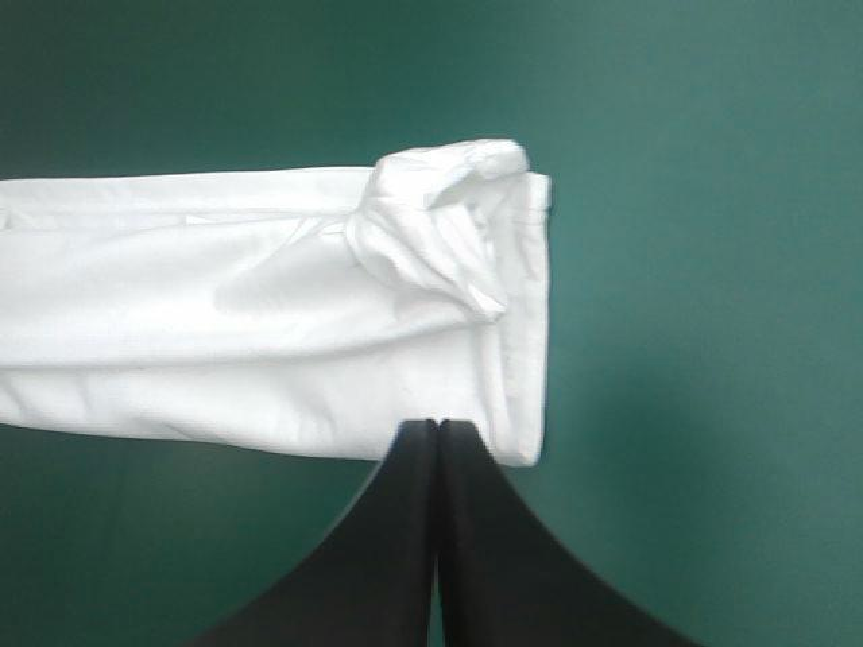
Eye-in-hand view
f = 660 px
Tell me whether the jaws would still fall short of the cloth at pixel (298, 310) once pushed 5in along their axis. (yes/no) yes
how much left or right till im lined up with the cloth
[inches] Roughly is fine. left 3in
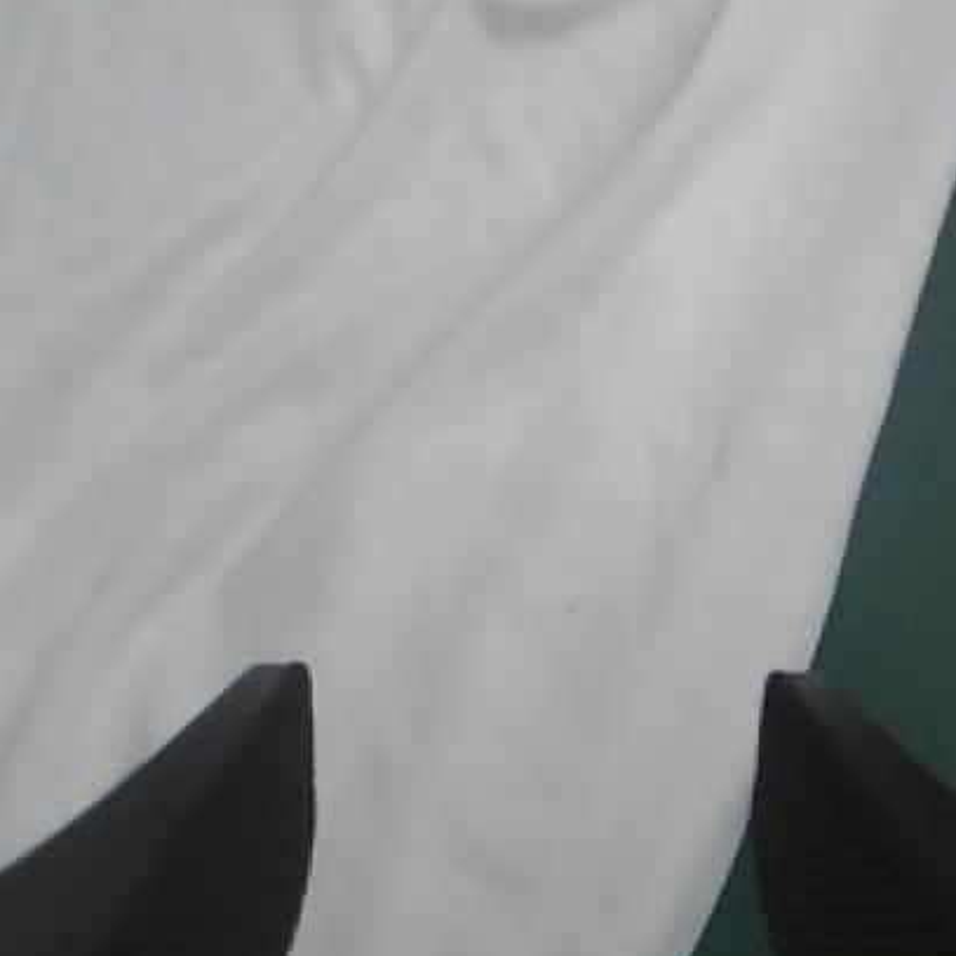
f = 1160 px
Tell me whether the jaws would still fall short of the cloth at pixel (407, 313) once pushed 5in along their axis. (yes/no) yes
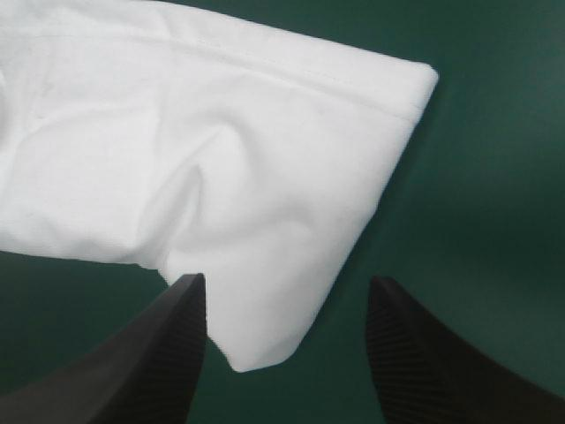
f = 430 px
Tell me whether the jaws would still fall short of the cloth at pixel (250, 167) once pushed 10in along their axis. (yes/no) no
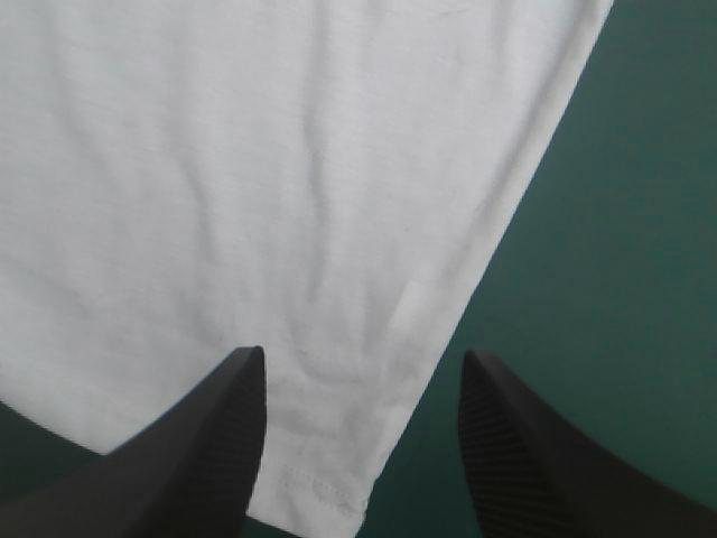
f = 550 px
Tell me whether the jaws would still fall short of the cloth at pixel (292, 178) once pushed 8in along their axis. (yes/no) no
